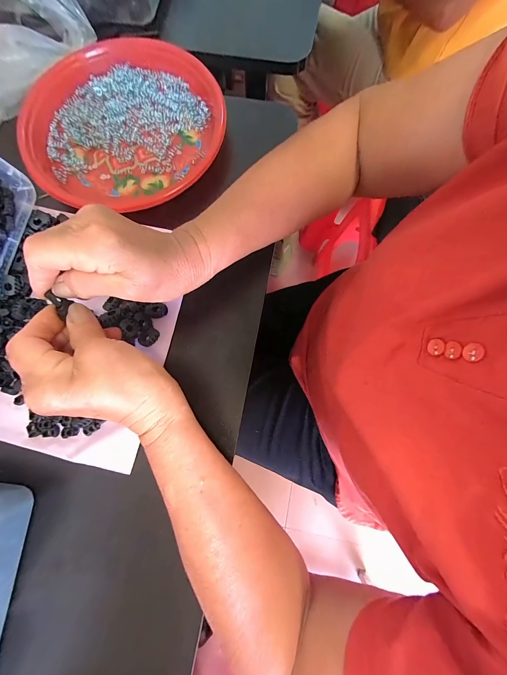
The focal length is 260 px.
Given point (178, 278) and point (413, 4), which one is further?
point (413, 4)

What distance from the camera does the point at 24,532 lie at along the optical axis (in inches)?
9.83

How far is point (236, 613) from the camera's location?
183mm

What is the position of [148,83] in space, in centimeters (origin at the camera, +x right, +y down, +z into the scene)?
(-13.4, -32.5, 33.0)

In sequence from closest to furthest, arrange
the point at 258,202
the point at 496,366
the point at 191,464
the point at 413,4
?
the point at 496,366, the point at 191,464, the point at 258,202, the point at 413,4

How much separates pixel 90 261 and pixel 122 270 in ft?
0.062

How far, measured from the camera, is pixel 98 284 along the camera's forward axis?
18.3 centimetres

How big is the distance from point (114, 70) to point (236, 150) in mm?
186

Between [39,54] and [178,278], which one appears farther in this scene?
[39,54]

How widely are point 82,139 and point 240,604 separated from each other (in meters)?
0.502

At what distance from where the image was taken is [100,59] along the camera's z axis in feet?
1.064

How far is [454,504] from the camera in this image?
150mm

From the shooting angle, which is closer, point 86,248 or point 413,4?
point 86,248

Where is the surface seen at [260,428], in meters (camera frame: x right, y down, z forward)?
(0.010, 0.135, 0.382)

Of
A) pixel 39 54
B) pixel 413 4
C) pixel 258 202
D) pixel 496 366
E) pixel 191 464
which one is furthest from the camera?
pixel 413 4

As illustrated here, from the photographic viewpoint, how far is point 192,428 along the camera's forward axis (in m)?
0.205

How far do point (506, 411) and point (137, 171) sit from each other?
16.24 inches

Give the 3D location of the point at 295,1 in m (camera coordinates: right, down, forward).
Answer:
(0.090, -0.728, 0.560)

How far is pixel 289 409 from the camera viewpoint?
15.30 inches

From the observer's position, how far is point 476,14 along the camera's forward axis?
405mm

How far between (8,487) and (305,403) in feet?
1.135

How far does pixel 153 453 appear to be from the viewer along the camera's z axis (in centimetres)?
19.6

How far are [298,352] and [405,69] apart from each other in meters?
0.601
